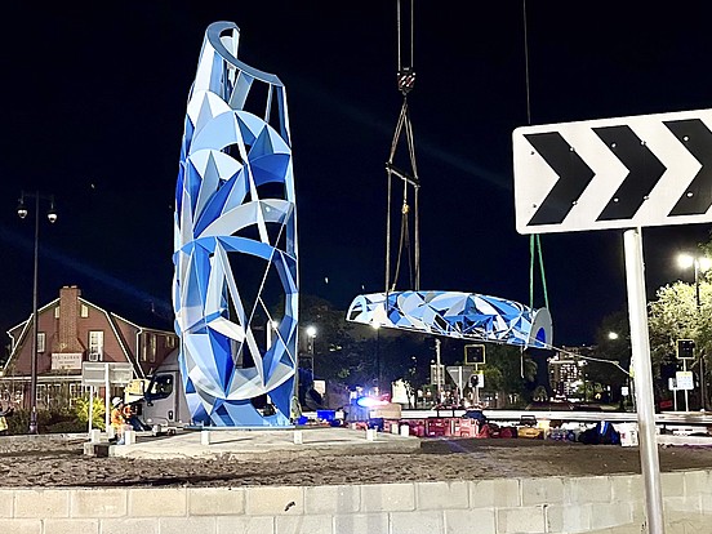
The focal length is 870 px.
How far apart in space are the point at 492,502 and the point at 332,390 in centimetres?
6293

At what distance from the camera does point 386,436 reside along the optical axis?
55.5ft

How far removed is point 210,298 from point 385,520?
8463mm

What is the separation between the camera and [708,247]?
177 feet

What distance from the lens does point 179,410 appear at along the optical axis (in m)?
32.0

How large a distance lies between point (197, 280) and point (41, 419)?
1778 cm

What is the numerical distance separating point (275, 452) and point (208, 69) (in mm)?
7102

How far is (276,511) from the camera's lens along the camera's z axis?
7536mm

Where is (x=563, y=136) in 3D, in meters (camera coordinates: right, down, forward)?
(1.03, -0.65, 4.42)

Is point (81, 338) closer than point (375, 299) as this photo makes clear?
No

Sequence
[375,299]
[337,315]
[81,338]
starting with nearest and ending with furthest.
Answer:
1. [375,299]
2. [81,338]
3. [337,315]

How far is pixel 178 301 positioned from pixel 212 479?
6.03 m

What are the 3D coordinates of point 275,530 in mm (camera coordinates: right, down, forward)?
(-709, 2310, 7511)

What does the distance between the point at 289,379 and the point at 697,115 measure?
12552 mm

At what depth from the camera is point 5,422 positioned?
27060mm

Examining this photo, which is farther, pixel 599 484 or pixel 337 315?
pixel 337 315

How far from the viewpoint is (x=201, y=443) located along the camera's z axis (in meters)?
14.1

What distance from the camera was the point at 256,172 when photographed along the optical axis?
52.9ft

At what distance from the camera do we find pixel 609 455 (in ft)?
45.5

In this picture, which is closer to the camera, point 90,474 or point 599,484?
point 599,484

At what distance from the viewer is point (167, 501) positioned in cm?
741

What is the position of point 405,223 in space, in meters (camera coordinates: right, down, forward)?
(1.77, -1.54, 31.61)

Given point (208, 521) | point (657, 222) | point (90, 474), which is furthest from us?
point (90, 474)
